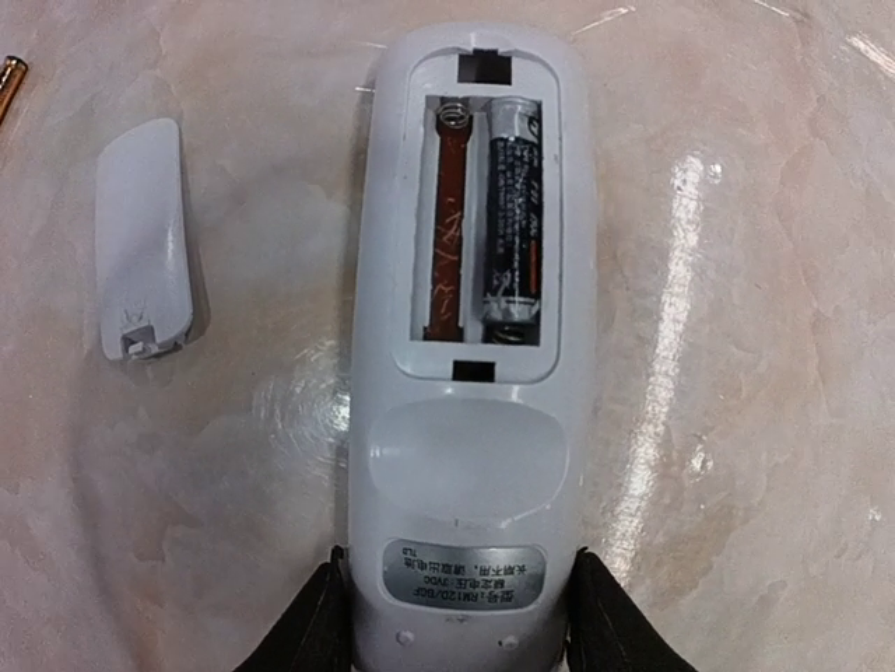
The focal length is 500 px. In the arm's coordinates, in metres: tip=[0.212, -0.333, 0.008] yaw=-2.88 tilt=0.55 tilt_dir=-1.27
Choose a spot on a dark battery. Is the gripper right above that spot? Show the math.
Dark battery: pixel (513, 252)
Going straight down, the gripper lands at: (455, 581)
Gap right in the picture ≈ 0.012 m
Gap up in the picture ≈ 0.063 m
Picture right, in the arm's axes = (cos(yaw), sin(yaw)) = (cos(-2.88), sin(-2.88)) = (-0.966, -0.259)
Picture up, in the arm's axes = (-sin(yaw), cos(yaw)) = (0.259, -0.966)
Move = gap right × picture right + gap up × picture up = 0.012 × (-0.966, -0.259) + 0.063 × (0.259, -0.966) = (0.005, -0.064) m
Target = tip + move = (0.212, -0.333) + (0.005, -0.064) = (0.217, -0.397) m
Length of the move = √(0.005² + (-0.064)²) = 0.064 m
Lined up (within 0.02 m)? 0.064 ≥ 0.02, so no
